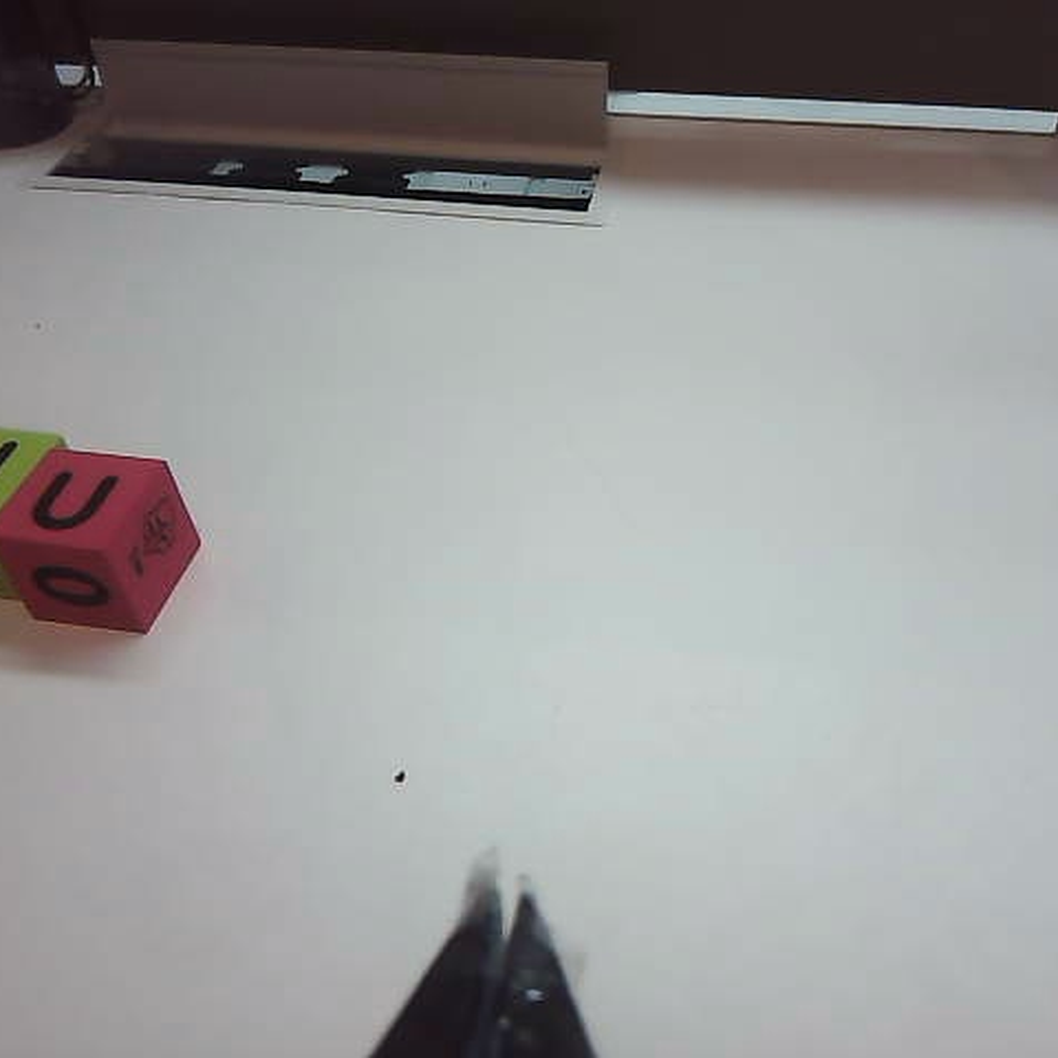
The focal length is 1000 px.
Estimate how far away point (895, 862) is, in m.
0.339
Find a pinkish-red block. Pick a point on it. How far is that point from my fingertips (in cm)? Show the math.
Where the fingertips would meet: at (503, 916), depth ≈ 9.6 cm
Pinkish-red block: at (95, 541), depth ≈ 37.7 cm
Ahead = object depth − fingertip depth = 37.7 − 9.6 = 28.1 cm
Right of the fingertips ≈ -17.9 cm
Down from the fingertips ≈ -3.1 cm
Total distance = √(ahead² + right² + down²) = √(28.1² + (-17.9)² + (-3.1)²) = 33.5 cm
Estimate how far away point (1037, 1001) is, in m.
0.307
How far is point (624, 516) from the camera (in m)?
0.453
